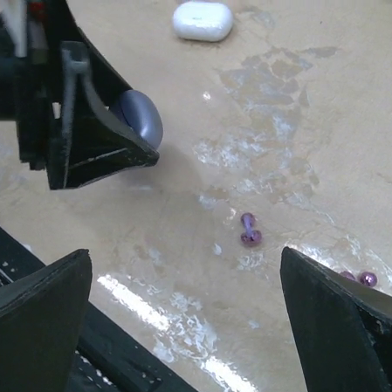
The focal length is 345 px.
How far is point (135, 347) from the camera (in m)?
0.30
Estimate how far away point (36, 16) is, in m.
0.18
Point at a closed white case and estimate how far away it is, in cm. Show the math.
Pixel: (202, 19)
Endpoints: (173, 17), (233, 24)
Size in the image = sqrt((233 - 173)^2 + (24 - 17)^2) = 60 px
Physical size: about 6.5 cm
Distance from the camera = focal length * physical size / size in the image = 345 * 6.5 / 60 = 37.4 cm
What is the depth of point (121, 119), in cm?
28.4
